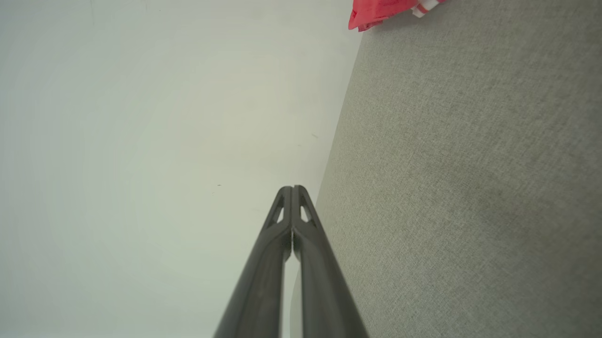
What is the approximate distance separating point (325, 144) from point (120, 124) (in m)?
0.518

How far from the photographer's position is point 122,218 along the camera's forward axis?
0.635 meters

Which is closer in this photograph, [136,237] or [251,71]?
[251,71]

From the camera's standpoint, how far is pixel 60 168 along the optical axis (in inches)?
21.27

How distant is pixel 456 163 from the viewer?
158 millimetres

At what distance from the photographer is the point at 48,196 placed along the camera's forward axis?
0.565 meters

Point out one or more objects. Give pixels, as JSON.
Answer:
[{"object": "garment", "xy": [381, 11]}]

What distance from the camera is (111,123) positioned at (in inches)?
21.87

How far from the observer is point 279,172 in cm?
65.1

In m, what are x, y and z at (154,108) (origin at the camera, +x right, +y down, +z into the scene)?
(-0.351, -0.190, 0.549)

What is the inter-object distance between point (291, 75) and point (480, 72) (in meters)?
0.451

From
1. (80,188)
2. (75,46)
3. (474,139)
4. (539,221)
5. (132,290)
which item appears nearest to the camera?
(539,221)

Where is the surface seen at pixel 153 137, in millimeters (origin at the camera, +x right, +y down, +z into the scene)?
(-376, -125, 582)

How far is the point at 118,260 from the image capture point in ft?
2.226

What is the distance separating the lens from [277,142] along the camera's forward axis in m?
0.610

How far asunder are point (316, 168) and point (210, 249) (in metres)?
0.410

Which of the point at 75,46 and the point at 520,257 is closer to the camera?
the point at 520,257

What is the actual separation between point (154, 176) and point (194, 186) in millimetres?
106
